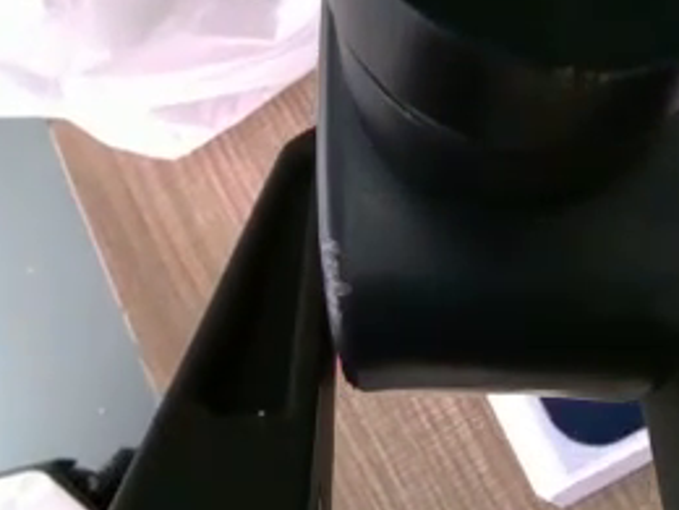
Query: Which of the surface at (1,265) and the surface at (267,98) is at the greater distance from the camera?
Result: The surface at (1,265).
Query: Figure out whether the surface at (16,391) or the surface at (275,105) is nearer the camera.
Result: The surface at (275,105).
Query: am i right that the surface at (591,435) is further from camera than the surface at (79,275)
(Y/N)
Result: N.
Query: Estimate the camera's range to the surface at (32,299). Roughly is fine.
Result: Approx. 1.19 m.
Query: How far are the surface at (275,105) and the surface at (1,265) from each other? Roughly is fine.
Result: Approx. 1.03 m.
